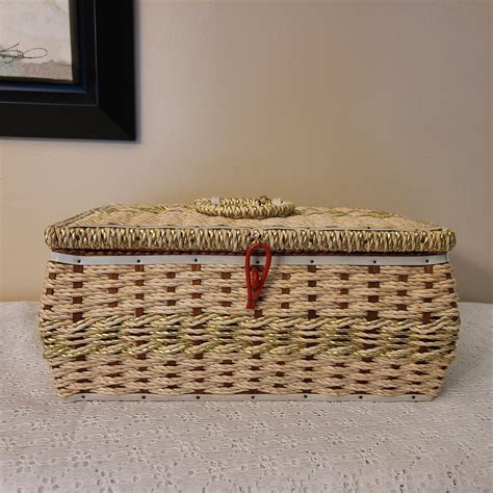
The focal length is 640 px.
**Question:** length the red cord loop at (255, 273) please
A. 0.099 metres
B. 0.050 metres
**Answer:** B.

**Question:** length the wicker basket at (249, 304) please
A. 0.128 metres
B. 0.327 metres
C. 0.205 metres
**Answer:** B.

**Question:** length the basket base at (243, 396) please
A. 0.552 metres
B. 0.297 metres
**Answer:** B.

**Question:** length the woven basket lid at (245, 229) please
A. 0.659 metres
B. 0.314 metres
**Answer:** B.

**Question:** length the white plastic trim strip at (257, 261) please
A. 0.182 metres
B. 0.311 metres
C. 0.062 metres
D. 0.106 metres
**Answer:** B.

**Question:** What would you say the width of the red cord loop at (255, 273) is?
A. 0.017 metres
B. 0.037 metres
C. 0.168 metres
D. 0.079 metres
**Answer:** A.

